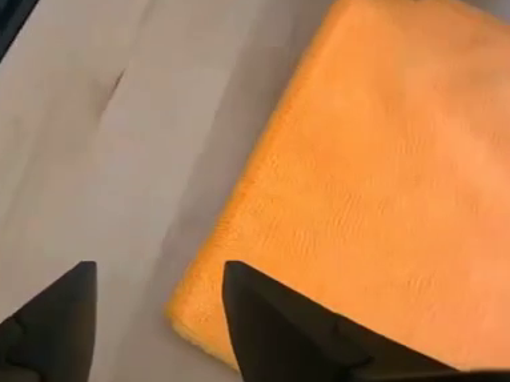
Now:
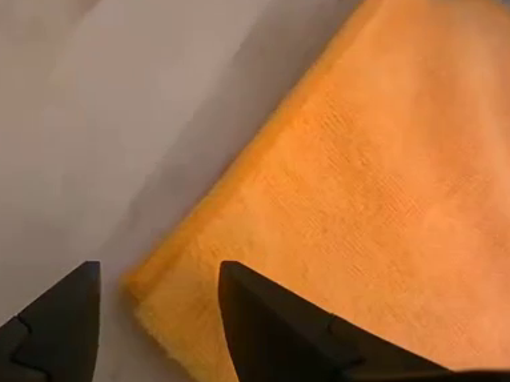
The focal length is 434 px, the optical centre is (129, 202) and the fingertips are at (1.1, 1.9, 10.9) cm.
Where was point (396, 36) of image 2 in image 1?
[348, 57]
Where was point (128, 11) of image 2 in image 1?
[129, 108]
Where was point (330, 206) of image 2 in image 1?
[312, 216]
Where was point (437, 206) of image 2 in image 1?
[407, 195]
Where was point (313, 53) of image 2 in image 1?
[275, 97]
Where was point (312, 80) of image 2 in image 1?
[276, 122]
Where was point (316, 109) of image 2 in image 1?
[283, 143]
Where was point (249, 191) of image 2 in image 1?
[242, 220]
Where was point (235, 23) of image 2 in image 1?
[209, 93]
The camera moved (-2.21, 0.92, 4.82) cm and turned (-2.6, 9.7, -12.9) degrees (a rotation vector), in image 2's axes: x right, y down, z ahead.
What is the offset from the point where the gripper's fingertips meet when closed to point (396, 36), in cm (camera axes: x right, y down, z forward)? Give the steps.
In image 1: (348, 57)
Lens distortion: small
Corrected for the turn = (348, 57) rotated by (2.6, -9.7, 12.9) degrees = (292, 88)
Shift in x = 292 - 396 = -104 px
Pixels from centre = 292 - 129 = 163 px
Depth = (focal length * move right - pixels from centre * move ahead) / shift = (434 * (-2.21) - 163 * 4.82) / (-104) = (-959.14 - 785.66) / (-104) = -1744.8 / (-104) = 16.8 cm
Right of the camera: about 10.5 cm
Down from the camera: about -6.5 cm
Offset = (right, down, depth) - fingertips = (10.5, -6.5, 16.8) - (1.1, 1.9, 10.9) = (9.4, -8.4, 5.9) cm
Between the fingers? no
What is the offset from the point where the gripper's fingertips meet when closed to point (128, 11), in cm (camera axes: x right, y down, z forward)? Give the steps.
In image 1: (129, 108)
Lens distortion: small
Corrected for the turn = (129, 108) rotated by (2.6, -9.7, 12.9) degrees = (79, 80)
Shift in y = 80 - 11 = 69 px
Pixels from centre = 80 - 202 = -122 px
Depth = (focal length * move down - pixels from centre * move ahead) / shift = (434 * 0.92 - (-122) * 4.82) / 69 = (399.28 - (-588.04)) / 69 = 987.32 / 69 = 14.3 cm
Right of the camera = (x - centre x) * depth / focal length = (128 - 129) * 14.3 / 434 = 0.0 cm
Down from the camera = (y - centre y) * depth / focal length = (11 - 202) * 14.3 / 434 = -6.3 cm
Offset = (right, down, depth) - fingertips = (0.0, -6.3, 14.3) - (1.1, 1.9, 10.9) = (-1.1, -8.2, 3.4) cm
Between the fingers? no
